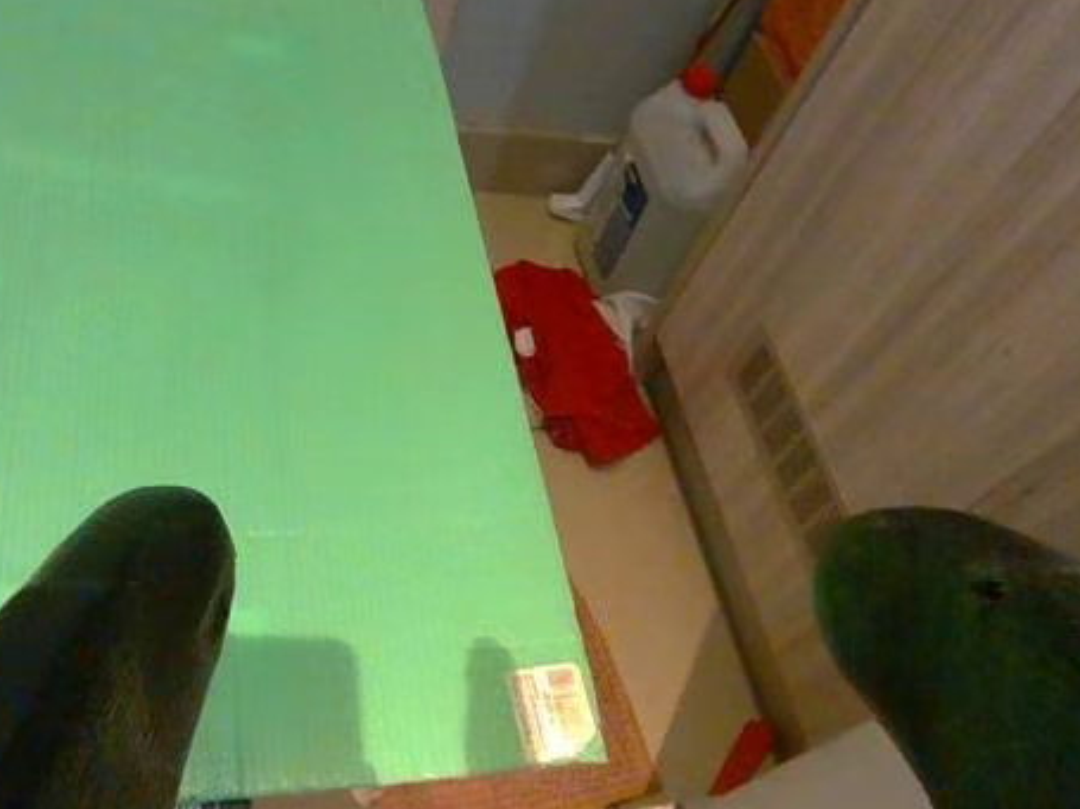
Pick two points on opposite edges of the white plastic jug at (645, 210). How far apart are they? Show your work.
Actual size ~ 22.4 cm
Edges: (596, 290), (714, 100)
Apparent size = sqrt((714 - 596)**2 + (290 - 100)**2) = 224 px
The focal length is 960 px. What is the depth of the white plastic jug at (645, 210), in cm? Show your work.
Depth = focal length * actual size / apparent size = 960 * 22.4 / 224 = 96.0 cm
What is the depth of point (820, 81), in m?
0.761
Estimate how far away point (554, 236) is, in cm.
111.7
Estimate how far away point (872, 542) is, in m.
0.094
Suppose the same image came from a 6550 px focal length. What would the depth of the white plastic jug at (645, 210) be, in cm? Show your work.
Depth = focal length * actual size / apparent size = 6550 * 22.4 / 224 = 655.0 cm
